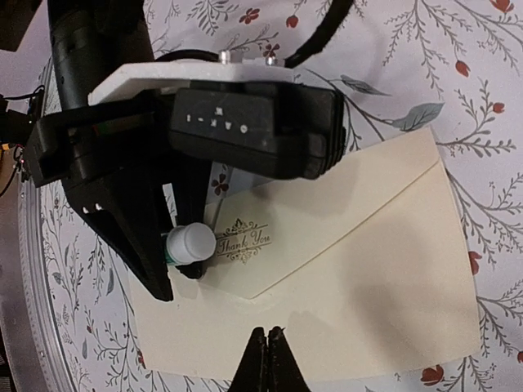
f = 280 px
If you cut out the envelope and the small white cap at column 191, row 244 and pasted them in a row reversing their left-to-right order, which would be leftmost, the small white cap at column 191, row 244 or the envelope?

The envelope

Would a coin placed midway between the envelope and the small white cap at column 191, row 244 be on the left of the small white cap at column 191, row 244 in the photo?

No

